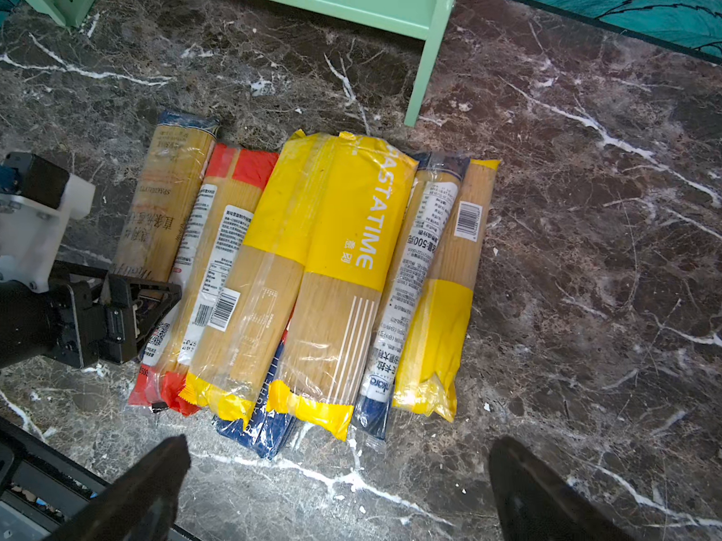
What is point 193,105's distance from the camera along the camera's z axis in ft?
1.27

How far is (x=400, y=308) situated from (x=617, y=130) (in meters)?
0.35

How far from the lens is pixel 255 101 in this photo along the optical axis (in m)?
0.39

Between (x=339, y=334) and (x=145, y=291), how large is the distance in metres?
0.18

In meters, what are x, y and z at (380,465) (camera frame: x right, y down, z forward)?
(0.019, 0.184, 0.304)

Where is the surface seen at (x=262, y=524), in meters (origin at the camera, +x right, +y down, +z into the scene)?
(-0.098, 0.236, 0.288)

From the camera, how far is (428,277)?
308 millimetres

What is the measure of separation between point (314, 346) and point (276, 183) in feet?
0.56

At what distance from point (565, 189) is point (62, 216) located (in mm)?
487

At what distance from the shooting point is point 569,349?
0.34 m

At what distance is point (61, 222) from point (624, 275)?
1.729 feet

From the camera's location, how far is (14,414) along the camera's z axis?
299 mm

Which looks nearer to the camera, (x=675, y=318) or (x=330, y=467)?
(x=330, y=467)

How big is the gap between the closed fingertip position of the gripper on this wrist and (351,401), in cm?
17.4

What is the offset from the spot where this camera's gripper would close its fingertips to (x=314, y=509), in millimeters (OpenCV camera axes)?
(-38, 169, 201)

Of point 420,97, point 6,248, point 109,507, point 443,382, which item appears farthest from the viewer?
point 420,97

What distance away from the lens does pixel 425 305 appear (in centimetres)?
30.2

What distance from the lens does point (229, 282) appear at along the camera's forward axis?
30.0 cm

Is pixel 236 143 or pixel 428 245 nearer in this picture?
pixel 428 245

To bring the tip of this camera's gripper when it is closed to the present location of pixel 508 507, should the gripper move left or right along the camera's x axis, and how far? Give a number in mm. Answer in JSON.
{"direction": "right", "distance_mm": 47}

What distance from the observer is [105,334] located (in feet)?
0.74

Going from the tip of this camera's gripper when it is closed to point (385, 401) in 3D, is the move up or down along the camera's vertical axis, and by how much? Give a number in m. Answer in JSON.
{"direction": "down", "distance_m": 0.059}

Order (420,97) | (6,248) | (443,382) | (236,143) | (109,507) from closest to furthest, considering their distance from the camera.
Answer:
(109,507) < (6,248) < (443,382) < (420,97) < (236,143)

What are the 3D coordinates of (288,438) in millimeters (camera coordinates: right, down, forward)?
(-76, 163, 305)

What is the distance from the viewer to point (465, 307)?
0.31 metres

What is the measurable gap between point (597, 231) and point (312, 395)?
355 mm
